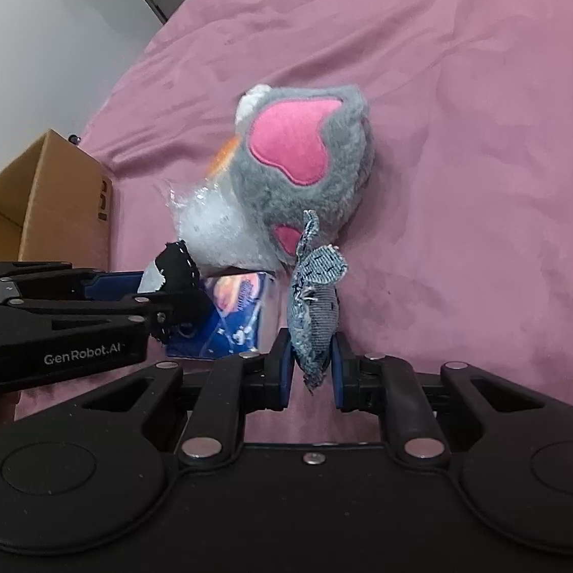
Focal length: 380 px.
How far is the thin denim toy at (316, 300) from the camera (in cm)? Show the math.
Physical span ≈ 1.7 cm
Endpoints: (288, 296), (338, 304)
Span in the image = √((338 − 288)² + (304 − 296)²) = 51 px
Depth = focal length × physical span ÷ span in the image = 380 × 1.7 ÷ 51 = 12.7 cm
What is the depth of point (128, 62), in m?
1.33
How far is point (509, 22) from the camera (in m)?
0.25
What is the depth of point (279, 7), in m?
0.37
